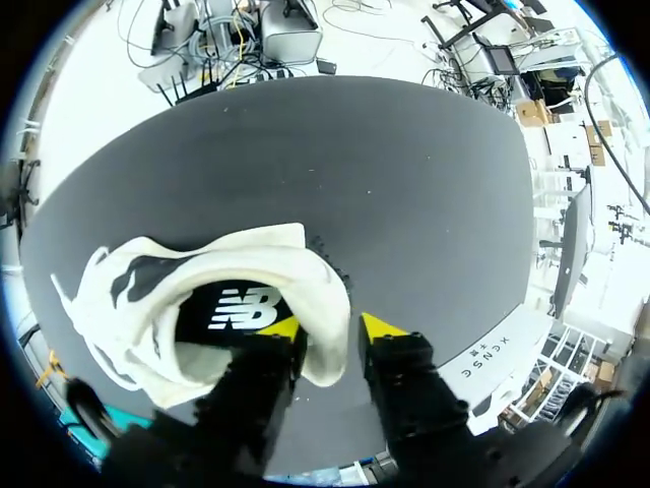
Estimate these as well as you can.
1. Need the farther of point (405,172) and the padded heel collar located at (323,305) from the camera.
Point (405,172)
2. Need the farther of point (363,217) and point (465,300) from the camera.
Point (465,300)
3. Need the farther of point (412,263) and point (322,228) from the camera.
Point (412,263)
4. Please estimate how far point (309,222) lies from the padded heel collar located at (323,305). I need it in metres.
About 0.102 m
